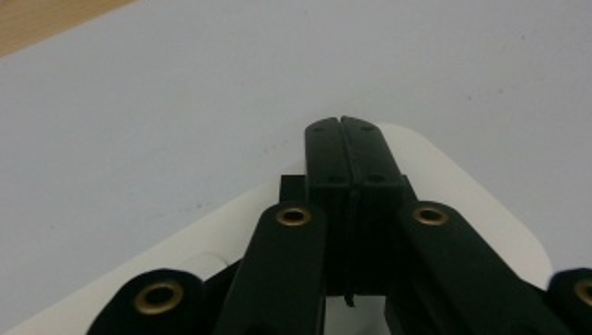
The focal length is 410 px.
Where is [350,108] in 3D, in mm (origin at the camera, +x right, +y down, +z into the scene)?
(23, -25, 170)

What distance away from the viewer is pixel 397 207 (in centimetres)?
7.4

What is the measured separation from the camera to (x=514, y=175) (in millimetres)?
144

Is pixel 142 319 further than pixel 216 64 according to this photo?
No

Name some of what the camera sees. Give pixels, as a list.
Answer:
- power strip [475, 222]

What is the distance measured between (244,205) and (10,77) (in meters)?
0.165

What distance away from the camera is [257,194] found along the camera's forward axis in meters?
0.112

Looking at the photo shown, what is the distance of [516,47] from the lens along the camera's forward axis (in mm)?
183

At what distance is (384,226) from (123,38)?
0.624 ft

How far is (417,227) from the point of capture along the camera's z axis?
6.7 cm

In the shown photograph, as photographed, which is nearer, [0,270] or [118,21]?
[0,270]

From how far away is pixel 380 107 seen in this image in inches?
6.66

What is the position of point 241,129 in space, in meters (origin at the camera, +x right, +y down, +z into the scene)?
(-0.022, -0.016, 0.167)

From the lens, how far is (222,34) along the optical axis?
207mm

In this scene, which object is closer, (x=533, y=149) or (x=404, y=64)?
(x=533, y=149)

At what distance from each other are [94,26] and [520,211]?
0.734 feet

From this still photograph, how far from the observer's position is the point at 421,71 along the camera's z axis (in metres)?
0.179
